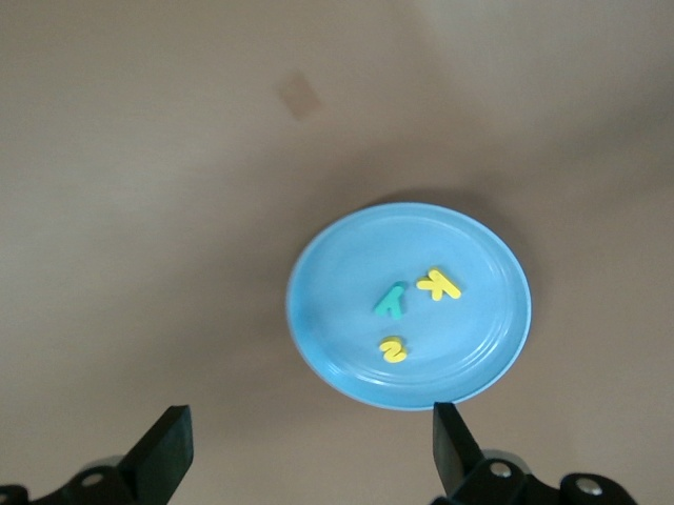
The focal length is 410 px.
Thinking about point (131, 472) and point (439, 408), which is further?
point (439, 408)

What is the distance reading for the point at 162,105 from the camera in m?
0.314

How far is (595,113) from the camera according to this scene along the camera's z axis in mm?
277

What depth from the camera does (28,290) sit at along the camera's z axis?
410 millimetres

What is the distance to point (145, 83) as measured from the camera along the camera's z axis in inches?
12.14

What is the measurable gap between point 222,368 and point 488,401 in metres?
0.265

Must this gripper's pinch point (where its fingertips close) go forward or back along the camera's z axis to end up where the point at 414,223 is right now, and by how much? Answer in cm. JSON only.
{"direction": "forward", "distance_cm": 15.4}

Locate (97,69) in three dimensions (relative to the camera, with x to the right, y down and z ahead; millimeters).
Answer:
(-186, -143, 309)

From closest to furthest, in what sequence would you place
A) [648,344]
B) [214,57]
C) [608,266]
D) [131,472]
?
[131,472]
[214,57]
[608,266]
[648,344]

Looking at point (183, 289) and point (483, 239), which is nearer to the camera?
point (483, 239)

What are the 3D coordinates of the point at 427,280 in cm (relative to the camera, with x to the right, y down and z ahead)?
(7.1, 1.9, 33.3)

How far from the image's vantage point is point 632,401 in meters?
0.368

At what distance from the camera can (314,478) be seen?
46.8 cm

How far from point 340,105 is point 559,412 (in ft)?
1.125

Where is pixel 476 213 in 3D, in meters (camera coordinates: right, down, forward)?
(0.106, -0.034, 0.316)

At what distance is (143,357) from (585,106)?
0.453 meters

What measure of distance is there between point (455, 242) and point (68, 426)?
501 millimetres

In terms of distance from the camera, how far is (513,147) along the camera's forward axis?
293 millimetres

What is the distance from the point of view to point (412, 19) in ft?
0.881

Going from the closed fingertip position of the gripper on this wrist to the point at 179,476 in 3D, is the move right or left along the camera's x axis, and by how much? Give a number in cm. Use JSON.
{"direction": "left", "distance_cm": 4.5}

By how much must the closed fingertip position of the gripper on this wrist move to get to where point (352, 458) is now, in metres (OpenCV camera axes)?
(0.023, 0.159, 0.283)

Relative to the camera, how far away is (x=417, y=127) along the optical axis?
29.6 centimetres

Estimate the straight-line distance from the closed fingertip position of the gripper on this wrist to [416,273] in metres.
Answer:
0.194

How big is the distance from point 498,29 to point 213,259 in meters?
0.283

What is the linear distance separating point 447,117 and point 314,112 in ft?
0.316

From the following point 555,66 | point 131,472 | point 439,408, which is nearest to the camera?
point 131,472

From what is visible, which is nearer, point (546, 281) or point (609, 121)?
point (609, 121)
